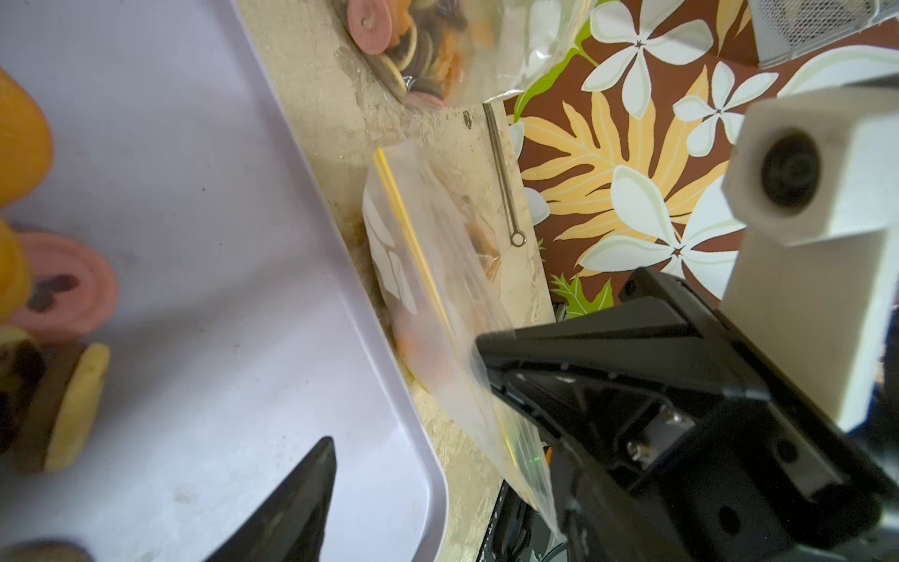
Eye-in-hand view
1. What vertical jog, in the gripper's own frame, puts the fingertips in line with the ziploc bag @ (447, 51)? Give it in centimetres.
You'd move 12.1 centimeters up.
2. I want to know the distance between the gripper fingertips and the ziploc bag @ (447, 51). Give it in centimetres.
About 23.8 centimeters.
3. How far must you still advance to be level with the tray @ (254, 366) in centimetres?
Still 4.5 centimeters.
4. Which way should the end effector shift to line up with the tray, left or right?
I'd say left.
